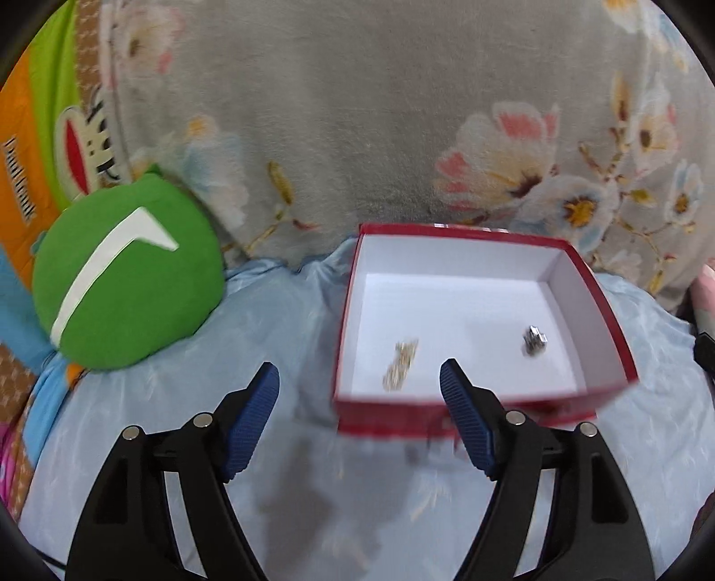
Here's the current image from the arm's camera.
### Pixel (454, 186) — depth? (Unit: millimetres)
About 350mm

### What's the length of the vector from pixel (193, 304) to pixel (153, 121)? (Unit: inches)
About 12.1in

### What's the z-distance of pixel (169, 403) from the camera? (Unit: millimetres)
About 258mm

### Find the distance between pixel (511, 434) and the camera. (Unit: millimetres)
About 65mm

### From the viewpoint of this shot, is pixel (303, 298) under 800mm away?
Yes

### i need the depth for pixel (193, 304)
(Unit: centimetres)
About 35.5cm

